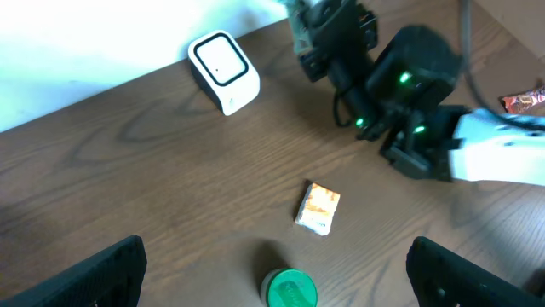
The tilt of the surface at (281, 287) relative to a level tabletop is 3°.
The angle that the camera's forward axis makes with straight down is 24°.
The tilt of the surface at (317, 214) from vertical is 89°.
